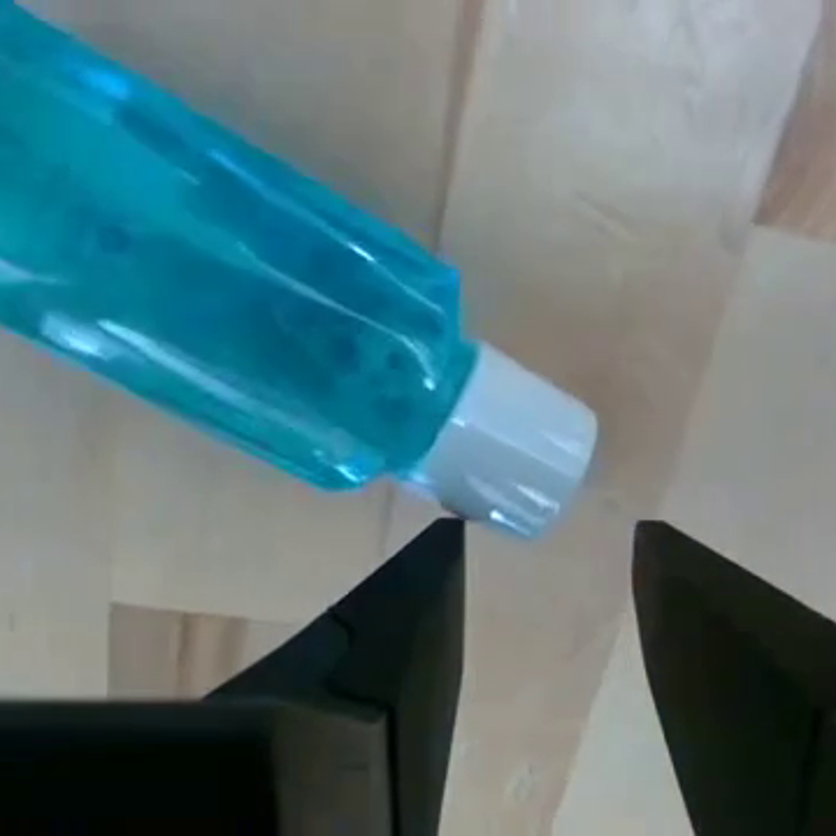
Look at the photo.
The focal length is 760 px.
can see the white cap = yep
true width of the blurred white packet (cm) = no blurred white packet in this image
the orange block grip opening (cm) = orange block not visible
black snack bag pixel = not in this picture
